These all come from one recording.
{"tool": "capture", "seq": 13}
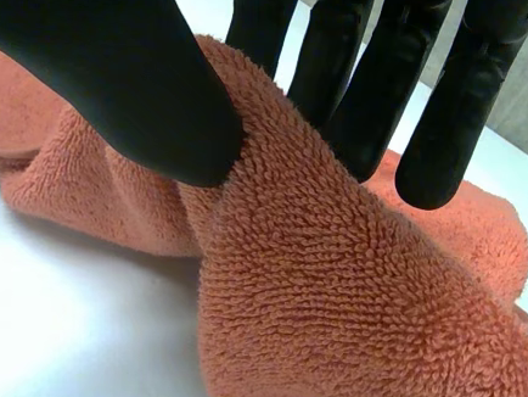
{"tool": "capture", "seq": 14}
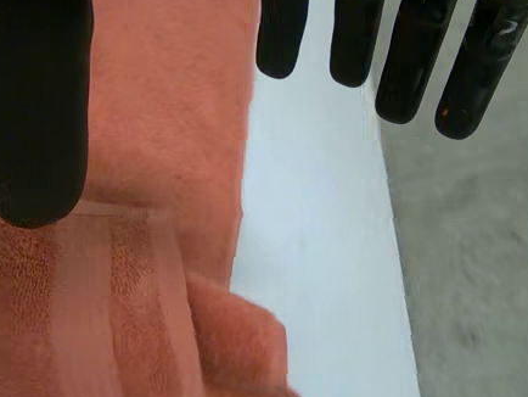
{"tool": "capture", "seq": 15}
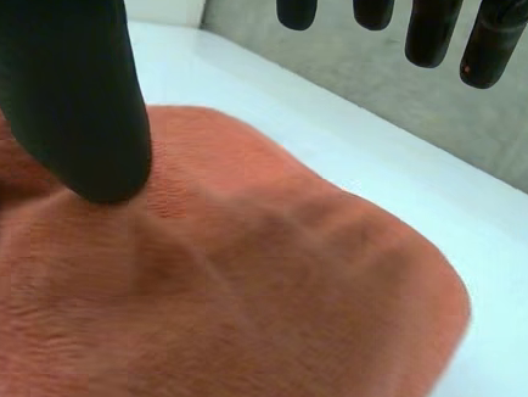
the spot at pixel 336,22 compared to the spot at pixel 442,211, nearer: spot at pixel 442,211
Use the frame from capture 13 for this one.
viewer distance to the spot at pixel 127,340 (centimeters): 18.9
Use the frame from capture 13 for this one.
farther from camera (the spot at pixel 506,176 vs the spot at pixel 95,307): spot at pixel 506,176
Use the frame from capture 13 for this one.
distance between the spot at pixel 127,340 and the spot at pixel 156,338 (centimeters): 1.1
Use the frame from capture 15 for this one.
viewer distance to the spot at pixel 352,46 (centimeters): 69.1
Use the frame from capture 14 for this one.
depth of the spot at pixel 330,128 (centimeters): 61.2
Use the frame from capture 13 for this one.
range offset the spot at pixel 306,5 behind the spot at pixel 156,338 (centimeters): 64.4
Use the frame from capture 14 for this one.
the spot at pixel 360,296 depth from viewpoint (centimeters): 56.7
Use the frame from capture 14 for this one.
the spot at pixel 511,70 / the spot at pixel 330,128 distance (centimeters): 25.8
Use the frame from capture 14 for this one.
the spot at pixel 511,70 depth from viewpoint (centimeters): 62.4
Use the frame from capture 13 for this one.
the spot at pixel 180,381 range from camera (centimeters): 18.4
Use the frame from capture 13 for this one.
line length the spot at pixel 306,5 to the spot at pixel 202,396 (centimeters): 78.2
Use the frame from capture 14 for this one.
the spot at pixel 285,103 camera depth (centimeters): 56.0
